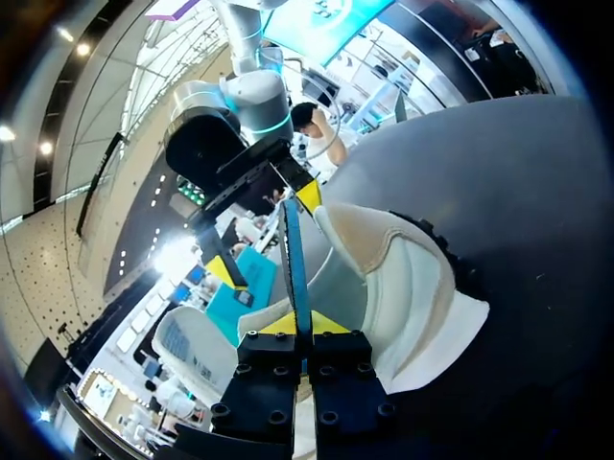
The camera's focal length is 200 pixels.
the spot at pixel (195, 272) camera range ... 5.489 m
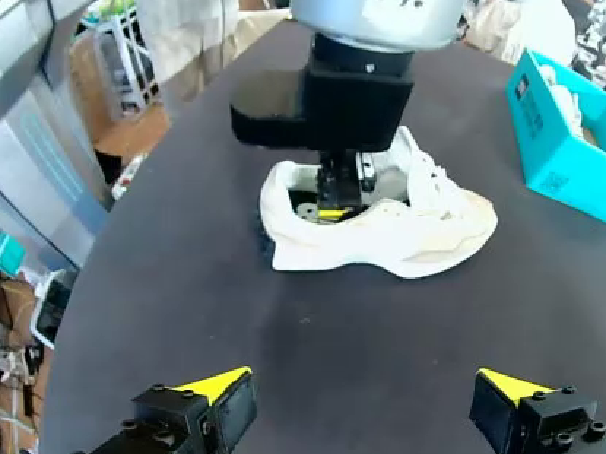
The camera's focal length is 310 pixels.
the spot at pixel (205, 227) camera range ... 0.400 m
